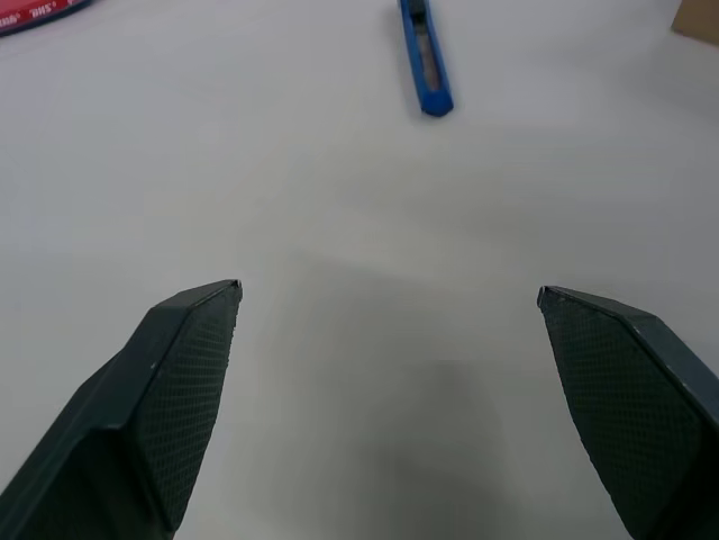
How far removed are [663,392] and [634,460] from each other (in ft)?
0.043

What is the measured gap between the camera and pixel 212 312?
0.082 m

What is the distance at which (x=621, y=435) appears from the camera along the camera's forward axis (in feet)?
0.229

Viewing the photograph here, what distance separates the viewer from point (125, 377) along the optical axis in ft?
0.198

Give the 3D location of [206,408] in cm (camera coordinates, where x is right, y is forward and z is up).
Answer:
(-2.8, 8.2, -2.6)

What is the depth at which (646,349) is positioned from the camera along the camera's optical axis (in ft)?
0.218

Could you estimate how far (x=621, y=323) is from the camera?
2.85 inches

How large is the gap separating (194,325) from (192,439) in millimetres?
20

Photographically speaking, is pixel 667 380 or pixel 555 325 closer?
pixel 667 380

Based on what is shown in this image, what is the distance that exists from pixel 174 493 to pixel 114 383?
0.83 inches

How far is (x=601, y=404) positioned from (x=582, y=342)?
12 millimetres

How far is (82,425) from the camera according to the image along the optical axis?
0.055 meters

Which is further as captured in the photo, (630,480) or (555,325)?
(555,325)

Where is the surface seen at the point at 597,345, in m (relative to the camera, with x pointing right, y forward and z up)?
(0.043, 0.079, -0.013)

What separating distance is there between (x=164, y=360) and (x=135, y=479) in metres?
0.016

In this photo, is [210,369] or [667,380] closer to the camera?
[667,380]

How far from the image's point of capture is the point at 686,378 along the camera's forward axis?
6.1 cm

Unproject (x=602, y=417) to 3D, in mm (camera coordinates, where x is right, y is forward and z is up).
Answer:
(42, 76, -25)

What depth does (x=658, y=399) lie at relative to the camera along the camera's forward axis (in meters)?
0.063

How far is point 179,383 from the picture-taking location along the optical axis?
68 millimetres
